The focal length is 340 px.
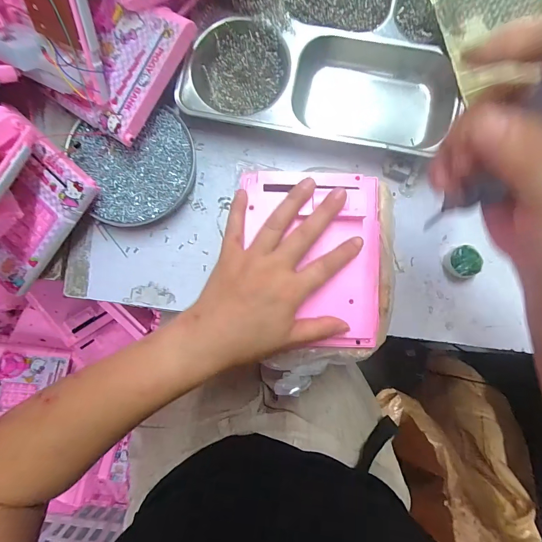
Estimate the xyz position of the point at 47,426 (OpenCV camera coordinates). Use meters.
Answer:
(-0.159, 0.110, 0.240)

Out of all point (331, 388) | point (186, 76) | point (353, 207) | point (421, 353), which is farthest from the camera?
point (421, 353)

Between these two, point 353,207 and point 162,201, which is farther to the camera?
point 162,201

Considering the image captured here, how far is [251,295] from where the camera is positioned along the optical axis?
0.263m

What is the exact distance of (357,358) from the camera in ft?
1.065

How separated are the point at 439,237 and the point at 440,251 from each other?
1.6cm

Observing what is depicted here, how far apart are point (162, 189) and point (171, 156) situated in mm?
36

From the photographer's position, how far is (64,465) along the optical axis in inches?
10.19

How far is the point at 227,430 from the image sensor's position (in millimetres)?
419

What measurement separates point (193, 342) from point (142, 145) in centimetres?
22.4

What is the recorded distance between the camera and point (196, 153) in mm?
370

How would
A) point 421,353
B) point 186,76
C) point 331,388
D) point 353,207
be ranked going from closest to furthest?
1. point 353,207
2. point 186,76
3. point 331,388
4. point 421,353

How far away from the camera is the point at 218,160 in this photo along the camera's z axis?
373 millimetres

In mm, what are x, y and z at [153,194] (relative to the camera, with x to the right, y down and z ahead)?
(-124, -81, 357)

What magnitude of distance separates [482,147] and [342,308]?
18.2 cm

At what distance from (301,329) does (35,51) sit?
33.5cm

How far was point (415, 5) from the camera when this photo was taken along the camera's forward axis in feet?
1.130

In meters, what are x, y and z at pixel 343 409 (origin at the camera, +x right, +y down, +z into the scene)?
(0.092, 0.177, 0.431)

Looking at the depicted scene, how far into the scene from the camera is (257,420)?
427 millimetres

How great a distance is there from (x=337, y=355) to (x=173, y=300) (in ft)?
0.600

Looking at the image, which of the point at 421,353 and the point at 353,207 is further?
the point at 421,353

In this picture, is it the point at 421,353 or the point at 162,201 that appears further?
the point at 421,353

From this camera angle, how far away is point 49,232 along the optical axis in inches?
12.89
